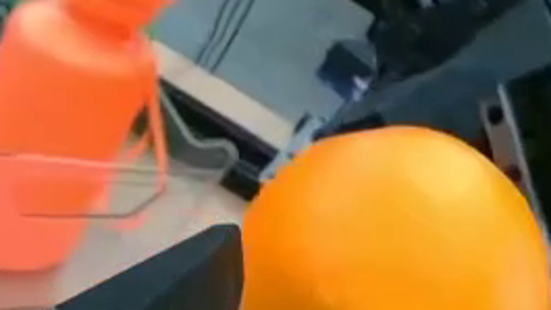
Query: The point at [396, 161] and the point at [344, 44]: which is further from the camera?
(A) the point at [396, 161]
(B) the point at [344, 44]
Result: B
Query: Is it the case that the point at [200, 132] lies farther from the camera than the point at [57, 256]?
(A) No
(B) Yes
Result: B
Query: What is the true 3D distance from the point at [61, 159] to the point at [57, 256]?
(A) 6 centimeters
(B) 9 centimeters
(C) 25 centimeters
(D) 15 centimeters
Result: B
Query: what depth is the point at [61, 159] at
(A) 33 centimeters
(B) 22 centimeters
Result: A
Query: More than 9 centimeters between the camera and the point at [531, 113]?
(A) No
(B) Yes
Result: B
Query: From the camera, how far is the point at [531, 123]?
(A) 9 centimeters
(B) 4 centimeters
(C) 2 centimeters
(D) 20 centimeters
Result: D
